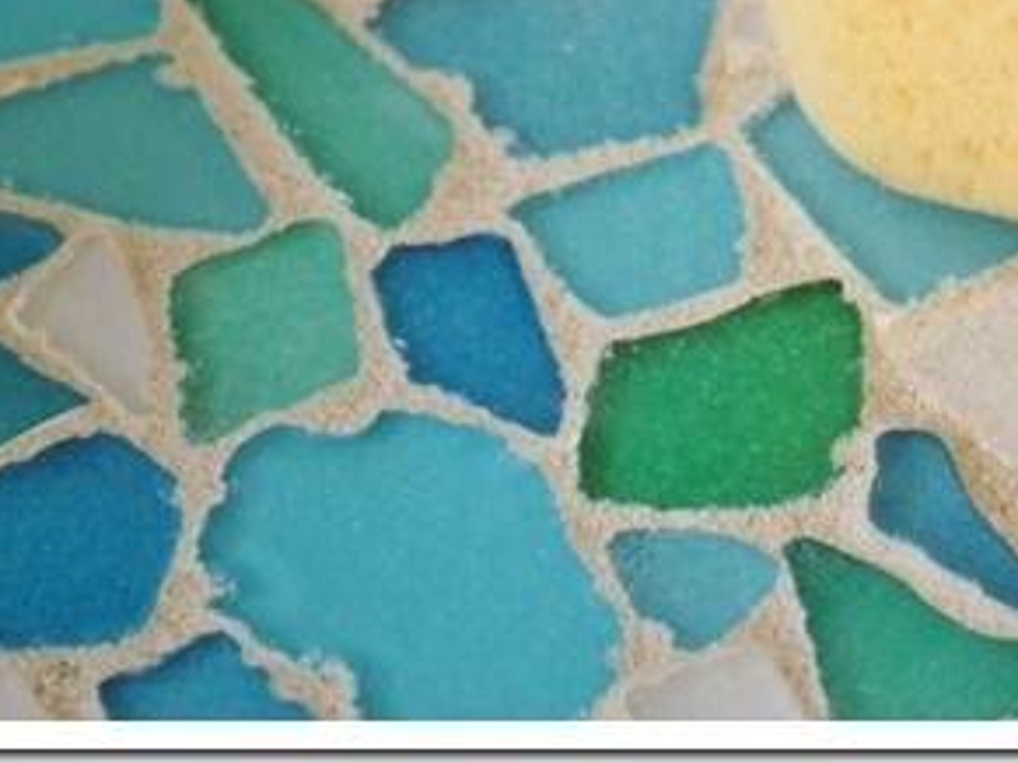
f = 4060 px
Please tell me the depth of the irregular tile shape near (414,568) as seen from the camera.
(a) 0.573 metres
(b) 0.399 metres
b

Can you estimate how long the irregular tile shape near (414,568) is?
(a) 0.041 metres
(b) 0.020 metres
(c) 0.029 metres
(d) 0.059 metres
a

